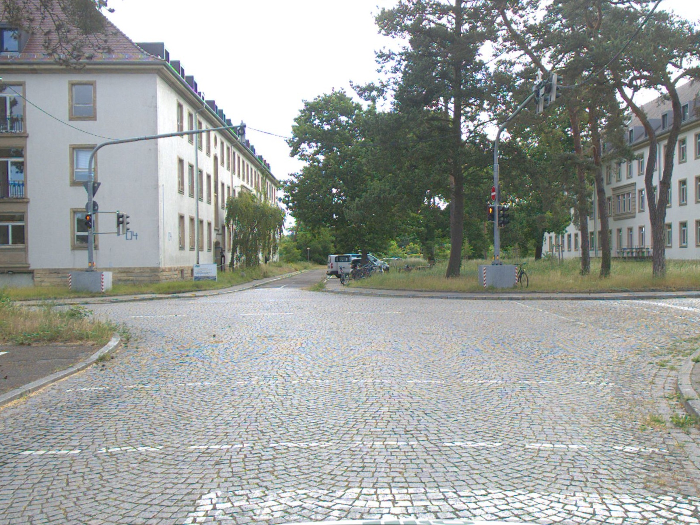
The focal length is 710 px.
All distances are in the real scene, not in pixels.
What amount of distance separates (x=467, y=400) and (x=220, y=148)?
179ft

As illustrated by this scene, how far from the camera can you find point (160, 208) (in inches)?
1617

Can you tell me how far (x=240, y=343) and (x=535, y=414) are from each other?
716 centimetres

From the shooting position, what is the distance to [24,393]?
864 cm

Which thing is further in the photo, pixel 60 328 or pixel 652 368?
pixel 60 328

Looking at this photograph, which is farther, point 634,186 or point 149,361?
point 634,186

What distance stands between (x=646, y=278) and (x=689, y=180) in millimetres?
36097

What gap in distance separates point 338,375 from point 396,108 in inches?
1033

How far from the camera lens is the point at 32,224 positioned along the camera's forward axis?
4078 centimetres

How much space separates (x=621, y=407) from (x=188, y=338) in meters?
9.07

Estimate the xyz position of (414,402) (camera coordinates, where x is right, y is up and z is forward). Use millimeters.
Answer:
(673, -1400, 7408)

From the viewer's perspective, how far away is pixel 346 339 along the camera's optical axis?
13233 millimetres

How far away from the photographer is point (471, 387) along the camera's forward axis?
824 cm

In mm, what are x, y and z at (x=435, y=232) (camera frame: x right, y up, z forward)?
(8373, 2749, 68707)

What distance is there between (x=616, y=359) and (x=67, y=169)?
3686 centimetres

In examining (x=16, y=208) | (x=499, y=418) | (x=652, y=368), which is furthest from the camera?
(x=16, y=208)

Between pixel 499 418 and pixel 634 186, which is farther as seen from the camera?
pixel 634 186

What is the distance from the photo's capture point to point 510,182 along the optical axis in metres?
32.2

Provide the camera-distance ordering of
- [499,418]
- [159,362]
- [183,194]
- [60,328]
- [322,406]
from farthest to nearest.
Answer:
[183,194], [60,328], [159,362], [322,406], [499,418]

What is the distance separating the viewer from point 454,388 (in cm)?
828

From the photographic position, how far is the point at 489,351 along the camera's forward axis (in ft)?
37.3

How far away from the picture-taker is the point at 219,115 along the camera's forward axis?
214ft

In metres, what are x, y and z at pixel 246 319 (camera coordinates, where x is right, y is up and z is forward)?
(-2.62, -1.37, 18.03)
